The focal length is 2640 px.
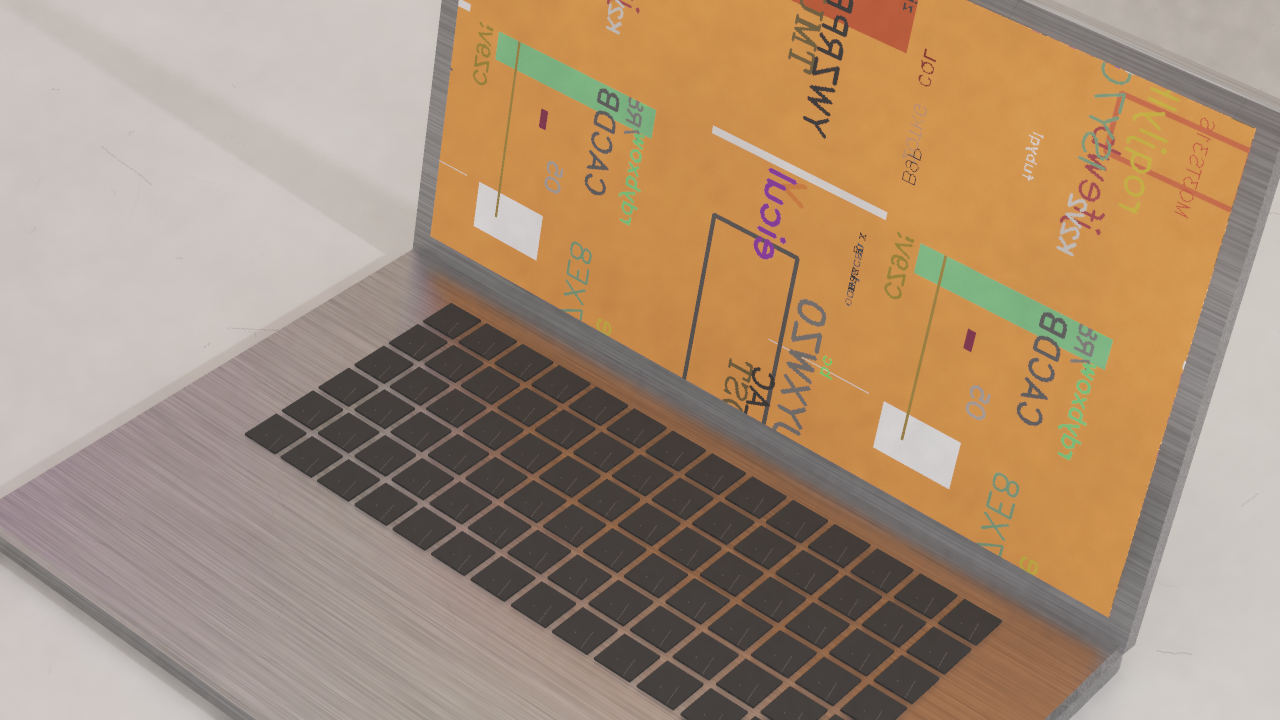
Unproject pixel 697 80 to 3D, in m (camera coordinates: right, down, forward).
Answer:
(0.021, -0.100, 0.949)

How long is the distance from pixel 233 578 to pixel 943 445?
0.253m

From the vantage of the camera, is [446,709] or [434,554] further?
[434,554]

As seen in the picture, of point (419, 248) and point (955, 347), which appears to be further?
point (419, 248)

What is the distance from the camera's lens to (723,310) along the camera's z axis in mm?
978

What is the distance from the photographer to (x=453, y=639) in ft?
2.948

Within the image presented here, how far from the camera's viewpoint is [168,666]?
89.1 cm

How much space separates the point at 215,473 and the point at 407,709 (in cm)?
13.8

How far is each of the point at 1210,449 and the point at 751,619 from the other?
8.55 inches

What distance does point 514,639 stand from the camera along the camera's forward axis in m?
0.900

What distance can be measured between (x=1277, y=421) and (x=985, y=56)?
0.815ft

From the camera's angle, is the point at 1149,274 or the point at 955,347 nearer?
the point at 1149,274

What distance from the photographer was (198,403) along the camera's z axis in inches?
38.97

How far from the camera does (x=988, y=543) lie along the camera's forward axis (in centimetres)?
93.4

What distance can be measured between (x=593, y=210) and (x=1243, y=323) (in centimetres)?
28.0

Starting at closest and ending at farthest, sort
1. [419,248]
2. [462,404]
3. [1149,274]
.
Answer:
[1149,274] < [462,404] < [419,248]

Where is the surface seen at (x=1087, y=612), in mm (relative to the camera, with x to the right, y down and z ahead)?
(155, 88, 917)

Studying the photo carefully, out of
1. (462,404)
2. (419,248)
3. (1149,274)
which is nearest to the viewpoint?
(1149,274)

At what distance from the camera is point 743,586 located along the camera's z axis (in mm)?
925

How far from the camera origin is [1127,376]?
0.873 m

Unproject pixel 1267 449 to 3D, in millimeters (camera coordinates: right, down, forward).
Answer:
(242, 35, 1020)

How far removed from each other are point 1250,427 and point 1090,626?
15.3 cm

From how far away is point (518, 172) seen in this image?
1.023 m
